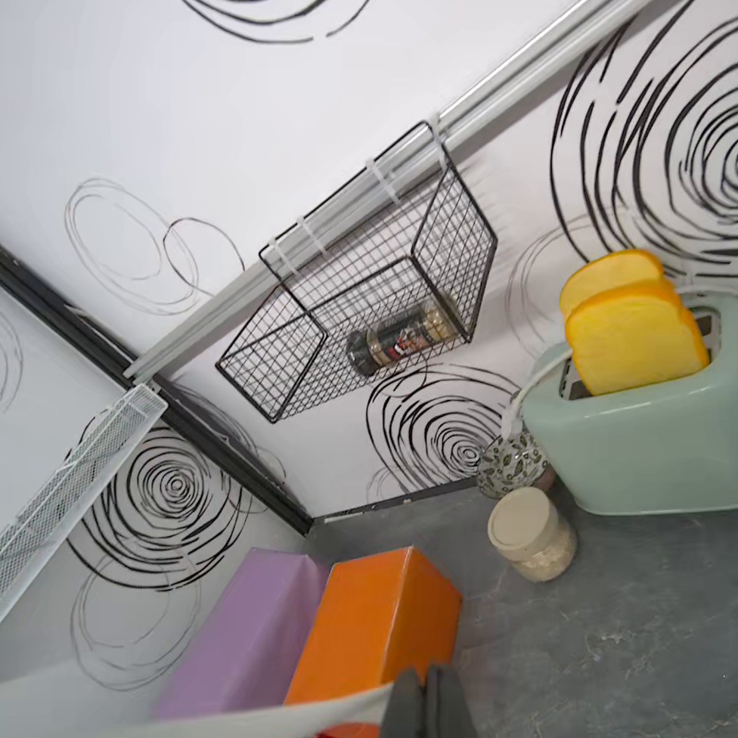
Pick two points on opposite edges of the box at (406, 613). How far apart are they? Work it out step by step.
Real size ≈ 18.6 cm
Edge pixels: (309, 637), (461, 601)
Size in the image = √((461 − 309)² + (637 − 601)²) = 156 px
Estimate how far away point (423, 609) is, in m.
0.577
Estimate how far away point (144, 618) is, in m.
0.801
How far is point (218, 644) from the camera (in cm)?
67.4
